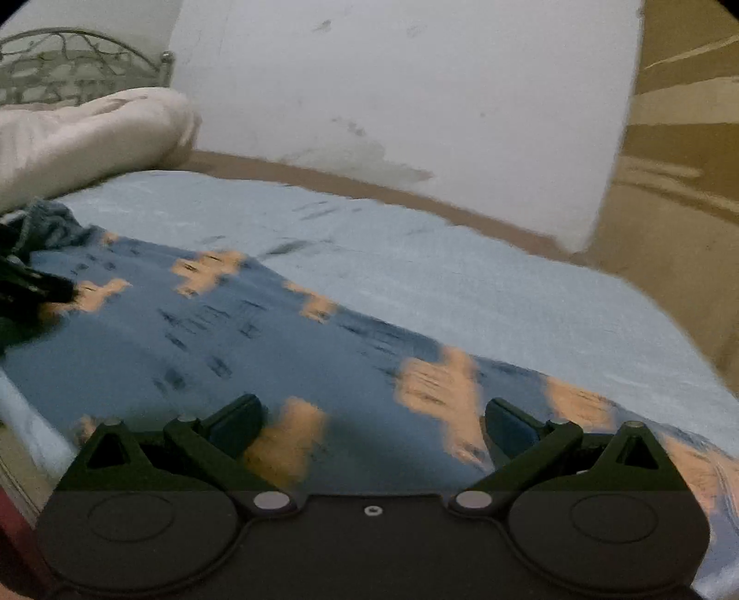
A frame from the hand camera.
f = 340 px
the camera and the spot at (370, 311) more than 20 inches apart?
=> nope
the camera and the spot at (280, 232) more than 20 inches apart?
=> nope
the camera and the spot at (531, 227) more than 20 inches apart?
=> yep
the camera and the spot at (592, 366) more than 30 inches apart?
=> nope
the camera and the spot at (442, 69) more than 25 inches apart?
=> yep
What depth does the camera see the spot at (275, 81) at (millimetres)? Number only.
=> 1251
